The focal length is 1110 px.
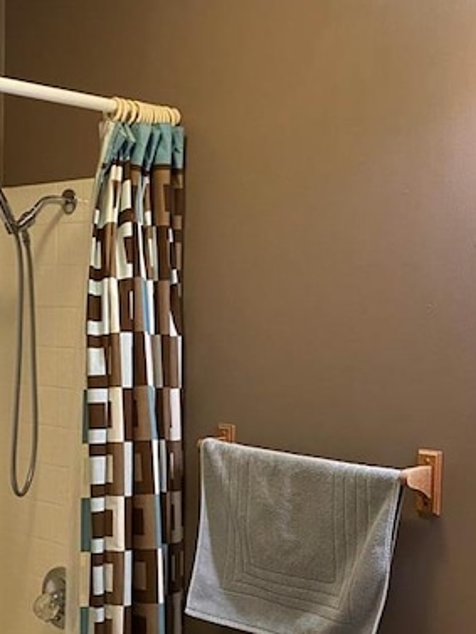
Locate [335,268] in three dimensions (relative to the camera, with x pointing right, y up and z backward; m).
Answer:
(0.20, 0.10, -2.37)

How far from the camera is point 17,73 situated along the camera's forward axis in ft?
10.4

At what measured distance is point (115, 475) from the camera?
96.7 inches

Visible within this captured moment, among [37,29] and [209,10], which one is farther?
[37,29]

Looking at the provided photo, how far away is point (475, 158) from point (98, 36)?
1174mm

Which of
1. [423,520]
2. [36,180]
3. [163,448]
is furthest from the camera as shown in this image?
[36,180]

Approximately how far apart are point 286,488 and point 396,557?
0.86 feet

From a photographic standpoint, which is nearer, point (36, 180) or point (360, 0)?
point (360, 0)

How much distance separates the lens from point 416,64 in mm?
2255

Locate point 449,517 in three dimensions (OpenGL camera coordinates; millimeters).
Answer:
(411, -389, -2156)

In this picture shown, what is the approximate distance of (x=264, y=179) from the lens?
2516mm

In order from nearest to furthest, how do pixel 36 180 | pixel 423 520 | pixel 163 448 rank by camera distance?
pixel 423 520 < pixel 163 448 < pixel 36 180

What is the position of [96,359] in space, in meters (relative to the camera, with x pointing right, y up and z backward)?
(-0.32, -0.09, -2.49)

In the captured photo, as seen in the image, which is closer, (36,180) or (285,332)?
(285,332)

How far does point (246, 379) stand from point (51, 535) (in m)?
0.80

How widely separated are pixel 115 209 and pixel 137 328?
0.89 ft

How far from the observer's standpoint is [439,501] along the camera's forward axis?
2.17m

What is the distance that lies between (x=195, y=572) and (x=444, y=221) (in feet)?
2.98

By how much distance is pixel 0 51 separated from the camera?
10.6 feet

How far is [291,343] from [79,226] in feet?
2.45

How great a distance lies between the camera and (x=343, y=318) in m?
2.36

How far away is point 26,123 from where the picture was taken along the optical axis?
313cm

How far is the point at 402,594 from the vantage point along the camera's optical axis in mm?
2223
